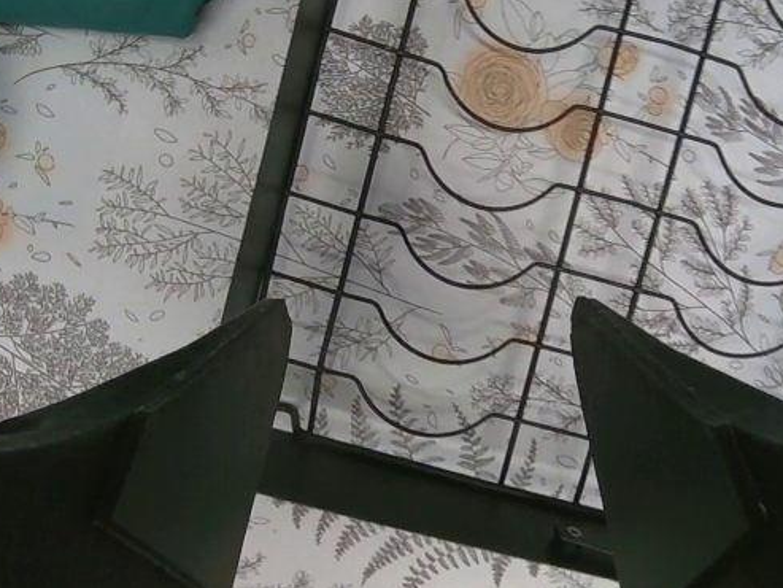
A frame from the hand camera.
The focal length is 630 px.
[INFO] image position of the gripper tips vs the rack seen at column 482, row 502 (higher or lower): higher
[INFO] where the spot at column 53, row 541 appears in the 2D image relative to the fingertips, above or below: below
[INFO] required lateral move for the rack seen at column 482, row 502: right
